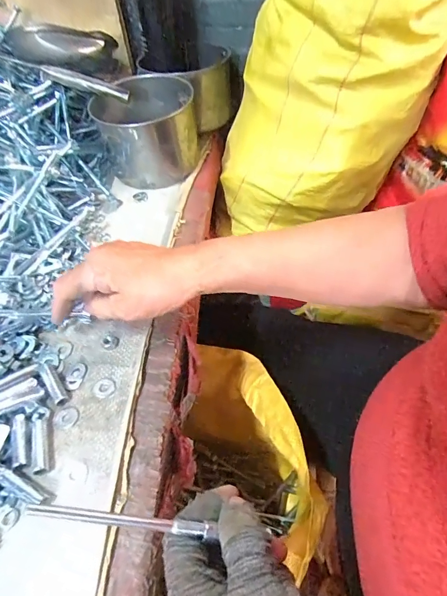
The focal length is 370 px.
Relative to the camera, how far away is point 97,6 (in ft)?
1.658

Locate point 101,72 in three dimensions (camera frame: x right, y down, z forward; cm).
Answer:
(-18.7, -34.6, 56.7)

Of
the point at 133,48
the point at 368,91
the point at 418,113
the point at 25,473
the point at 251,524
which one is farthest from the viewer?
the point at 133,48

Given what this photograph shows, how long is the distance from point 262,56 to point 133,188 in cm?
23.1

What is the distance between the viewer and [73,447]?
0.975 ft

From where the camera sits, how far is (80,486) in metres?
0.277

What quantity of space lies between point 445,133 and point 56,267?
1.608 feet

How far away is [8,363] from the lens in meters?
0.334

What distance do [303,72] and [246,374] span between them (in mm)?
366

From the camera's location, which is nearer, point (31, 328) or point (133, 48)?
point (31, 328)

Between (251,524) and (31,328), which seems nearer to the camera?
(251,524)

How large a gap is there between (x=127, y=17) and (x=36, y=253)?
0.382 metres

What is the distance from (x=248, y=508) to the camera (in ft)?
0.746

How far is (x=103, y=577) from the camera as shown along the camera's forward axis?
24.5 cm

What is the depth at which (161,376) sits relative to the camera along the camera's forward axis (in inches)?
13.24

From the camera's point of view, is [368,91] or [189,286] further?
[368,91]

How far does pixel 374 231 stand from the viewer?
1.053 ft

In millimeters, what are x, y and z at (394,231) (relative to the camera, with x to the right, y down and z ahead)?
(147, -57, 319)

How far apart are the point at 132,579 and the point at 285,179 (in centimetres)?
45.6

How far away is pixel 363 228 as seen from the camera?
326mm

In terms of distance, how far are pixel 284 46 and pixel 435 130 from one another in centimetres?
21.8

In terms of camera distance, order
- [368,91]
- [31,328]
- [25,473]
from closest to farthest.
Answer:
[25,473] < [31,328] < [368,91]

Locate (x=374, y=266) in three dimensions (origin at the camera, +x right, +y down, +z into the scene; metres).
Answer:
(0.129, -0.027, 0.315)
